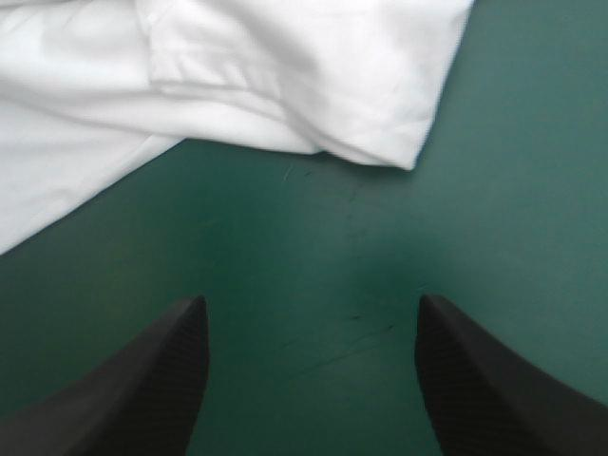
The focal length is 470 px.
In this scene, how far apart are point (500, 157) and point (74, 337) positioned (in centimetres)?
28.6

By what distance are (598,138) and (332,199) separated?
14.9 cm

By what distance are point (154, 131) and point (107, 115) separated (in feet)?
0.117

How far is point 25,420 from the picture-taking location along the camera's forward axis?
69 mm

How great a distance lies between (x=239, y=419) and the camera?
0.919ft

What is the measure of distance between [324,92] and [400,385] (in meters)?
0.176

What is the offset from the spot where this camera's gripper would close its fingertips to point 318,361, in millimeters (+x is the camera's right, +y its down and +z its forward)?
(8, 59, 152)

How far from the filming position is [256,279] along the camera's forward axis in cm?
28.7

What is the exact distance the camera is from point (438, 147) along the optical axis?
27.5cm

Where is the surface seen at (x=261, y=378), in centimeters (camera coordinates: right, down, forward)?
(-2.5, 10.3, 28.0)

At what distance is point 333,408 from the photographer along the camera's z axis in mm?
270

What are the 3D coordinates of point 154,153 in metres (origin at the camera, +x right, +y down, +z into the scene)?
(-0.097, -0.034, 0.306)

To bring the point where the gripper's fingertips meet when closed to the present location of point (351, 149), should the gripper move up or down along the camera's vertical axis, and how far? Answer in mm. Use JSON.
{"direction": "up", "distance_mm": 65}

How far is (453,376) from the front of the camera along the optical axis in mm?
96

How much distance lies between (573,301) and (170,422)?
0.231 m

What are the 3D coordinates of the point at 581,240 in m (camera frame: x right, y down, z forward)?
(0.149, 0.019, 0.254)

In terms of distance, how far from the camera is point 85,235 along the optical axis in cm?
31.3

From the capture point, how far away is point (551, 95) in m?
0.266

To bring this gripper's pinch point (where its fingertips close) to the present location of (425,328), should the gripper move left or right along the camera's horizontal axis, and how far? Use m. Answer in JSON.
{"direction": "right", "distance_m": 0.028}

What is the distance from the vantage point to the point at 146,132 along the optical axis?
1.009 feet

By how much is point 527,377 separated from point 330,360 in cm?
20.3

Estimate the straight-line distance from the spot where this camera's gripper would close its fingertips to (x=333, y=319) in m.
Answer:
0.158
